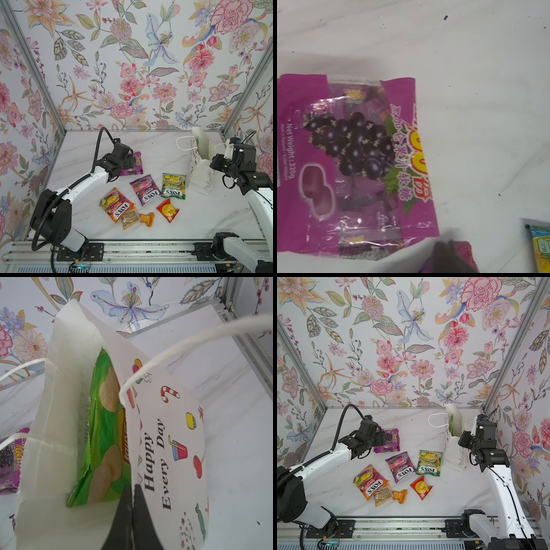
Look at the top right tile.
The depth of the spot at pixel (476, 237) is 299 mm.
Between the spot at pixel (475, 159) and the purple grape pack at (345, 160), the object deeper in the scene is the spot at pixel (475, 159).
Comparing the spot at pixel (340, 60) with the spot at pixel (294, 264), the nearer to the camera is the spot at pixel (294, 264).
